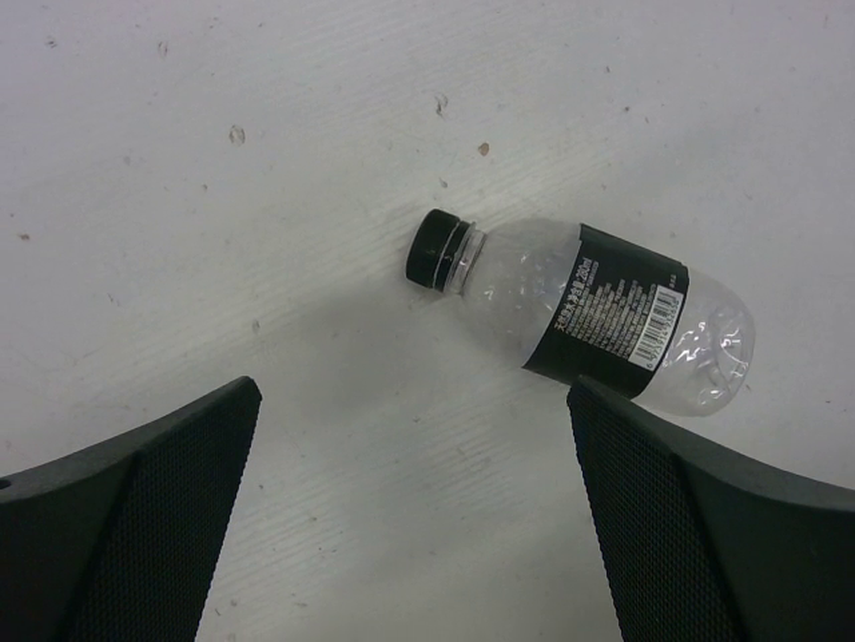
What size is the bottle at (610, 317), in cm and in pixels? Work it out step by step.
Real span: about 13.9 cm
Opposite edges: (413, 243), (747, 369)
Apparent span = sqrt((747 - 413)^2 + (369 - 243)^2) = 357 px
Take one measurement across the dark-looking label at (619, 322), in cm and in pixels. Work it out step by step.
Real span: about 4.2 cm
Opposite edges: (561, 298), (670, 343)
Apparent span = sqrt((670 - 561)^2 + (343 - 298)^2) = 118 px
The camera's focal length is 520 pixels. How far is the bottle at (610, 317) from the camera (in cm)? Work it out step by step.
Distance = focal length * real span / apparent span = 520 * 13.9 / 357 = 20.2 cm
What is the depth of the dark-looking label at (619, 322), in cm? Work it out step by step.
Distance = focal length * real span / apparent span = 520 * 4.2 / 118 = 18.5 cm
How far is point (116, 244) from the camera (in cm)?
22.0
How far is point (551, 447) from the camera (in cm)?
24.5
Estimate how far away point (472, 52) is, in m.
0.232
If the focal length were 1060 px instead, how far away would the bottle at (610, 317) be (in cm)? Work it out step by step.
Distance = focal length * real span / apparent span = 1060 * 13.9 / 357 = 41.3 cm
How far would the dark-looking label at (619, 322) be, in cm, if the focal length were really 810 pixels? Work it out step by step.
Distance = focal length * real span / apparent span = 810 * 4.2 / 118 = 28.8 cm
